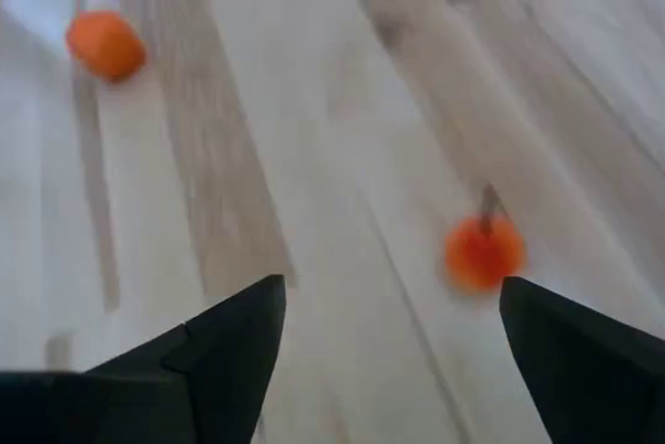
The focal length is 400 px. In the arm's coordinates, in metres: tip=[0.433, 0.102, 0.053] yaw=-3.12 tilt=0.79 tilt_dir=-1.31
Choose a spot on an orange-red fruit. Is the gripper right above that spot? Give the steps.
Orange-red fruit: pixel (485, 257)
Spot straight below the gripper: (417, 327)
Error right in the image ≈ 0.030 m
Error up in the image ≈ 0.028 m
Image right, in the arm's axes = (cos(yaw), sin(yaw)) = (cos(-3.12), sin(-3.12)) = (-1.000, -0.022)
Image up, in the arm's axes = (-sin(yaw), cos(yaw)) = (0.022, -1.000)
Move = error right × image right + error up × image up = 0.030 × (-1.000, -0.022) + 0.028 × (0.022, -1.000) = (-0.029, -0.029) m
Goal = tip + move = (0.433, 0.102) + (-0.029, -0.029) = (0.404, 0.073) m
Length of the move = √((-0.029)² + (-0.029)²) = 0.041 m
Lined up (within 0.02 m)? 0.041 ≥ 0.02, so no
